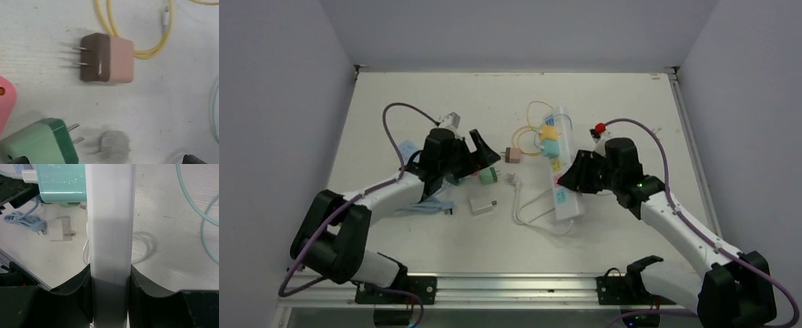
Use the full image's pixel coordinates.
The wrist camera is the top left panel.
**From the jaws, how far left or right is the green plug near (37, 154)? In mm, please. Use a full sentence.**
Laterally, the green plug near (37, 154) lies away from the gripper tips by 51 mm to the left.

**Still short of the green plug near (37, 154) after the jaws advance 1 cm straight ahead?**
Yes

